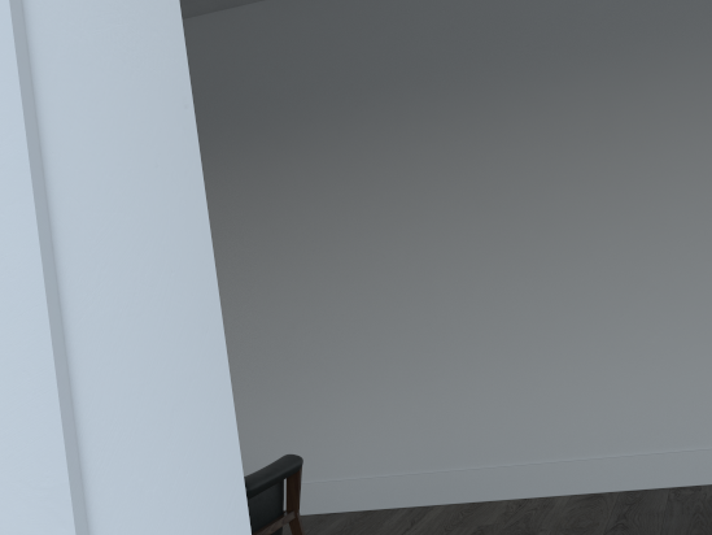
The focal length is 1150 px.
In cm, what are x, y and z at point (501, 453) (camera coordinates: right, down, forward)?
(85, 109, 684)

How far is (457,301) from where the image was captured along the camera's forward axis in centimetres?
689

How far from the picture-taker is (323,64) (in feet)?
23.3

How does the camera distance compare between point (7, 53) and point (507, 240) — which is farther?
point (507, 240)

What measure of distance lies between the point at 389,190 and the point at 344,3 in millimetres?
1195

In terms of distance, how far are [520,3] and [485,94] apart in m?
0.57

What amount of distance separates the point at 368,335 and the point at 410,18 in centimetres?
194

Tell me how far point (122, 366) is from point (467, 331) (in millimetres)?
5831

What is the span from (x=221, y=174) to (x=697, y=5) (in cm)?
304

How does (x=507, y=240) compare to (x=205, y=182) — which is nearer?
(x=507, y=240)

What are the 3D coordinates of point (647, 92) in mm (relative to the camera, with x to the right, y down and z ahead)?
(1652, -989, 6523)

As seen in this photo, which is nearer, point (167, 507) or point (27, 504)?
point (167, 507)

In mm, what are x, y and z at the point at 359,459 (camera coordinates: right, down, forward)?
(22, 1165, 7100)

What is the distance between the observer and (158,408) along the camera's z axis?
3.87 feet

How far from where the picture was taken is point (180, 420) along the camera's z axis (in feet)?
4.01

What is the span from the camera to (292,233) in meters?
7.19

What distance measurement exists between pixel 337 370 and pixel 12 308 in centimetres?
572

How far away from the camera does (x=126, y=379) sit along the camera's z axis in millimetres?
1124

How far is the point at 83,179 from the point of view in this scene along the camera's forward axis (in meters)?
1.10

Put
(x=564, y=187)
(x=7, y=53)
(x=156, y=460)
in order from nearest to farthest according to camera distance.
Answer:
(x=156, y=460) → (x=7, y=53) → (x=564, y=187)

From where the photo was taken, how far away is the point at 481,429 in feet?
22.5

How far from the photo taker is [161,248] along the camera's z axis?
123 centimetres

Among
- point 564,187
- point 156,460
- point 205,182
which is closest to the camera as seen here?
point 156,460
